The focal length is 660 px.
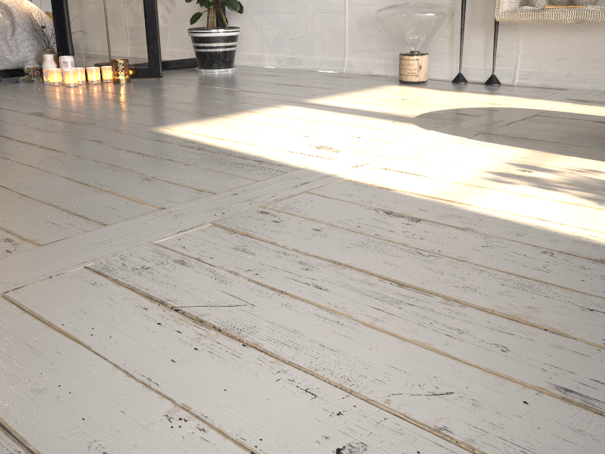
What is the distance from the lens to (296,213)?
1.51 m

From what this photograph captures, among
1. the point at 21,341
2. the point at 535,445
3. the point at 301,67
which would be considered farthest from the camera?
the point at 301,67

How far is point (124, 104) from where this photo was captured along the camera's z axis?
10.3 ft

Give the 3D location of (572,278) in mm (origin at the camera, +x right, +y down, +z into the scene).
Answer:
(467, 89, 1143)

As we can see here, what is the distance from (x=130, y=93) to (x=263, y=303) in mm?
2721

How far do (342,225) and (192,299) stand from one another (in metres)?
0.45

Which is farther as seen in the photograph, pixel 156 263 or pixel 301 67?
pixel 301 67

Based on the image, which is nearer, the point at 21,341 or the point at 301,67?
the point at 21,341

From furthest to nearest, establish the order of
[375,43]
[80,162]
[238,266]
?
1. [375,43]
2. [80,162]
3. [238,266]

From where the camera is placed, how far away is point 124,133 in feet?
8.04

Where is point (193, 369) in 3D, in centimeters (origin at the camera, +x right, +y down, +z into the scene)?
(-15, 19, 88)

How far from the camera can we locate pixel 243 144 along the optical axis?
2.24m

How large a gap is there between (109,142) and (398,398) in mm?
1763

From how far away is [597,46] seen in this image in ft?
10.7

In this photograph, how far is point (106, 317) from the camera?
103cm

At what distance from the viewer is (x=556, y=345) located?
0.93 m

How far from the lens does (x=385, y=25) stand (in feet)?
11.6

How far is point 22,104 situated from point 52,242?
211 cm

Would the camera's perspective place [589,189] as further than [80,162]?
No

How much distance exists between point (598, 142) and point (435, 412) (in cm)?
166

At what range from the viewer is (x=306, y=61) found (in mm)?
4507

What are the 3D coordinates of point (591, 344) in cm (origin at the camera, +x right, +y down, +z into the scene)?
(40, 16, 93)

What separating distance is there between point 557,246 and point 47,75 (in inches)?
138
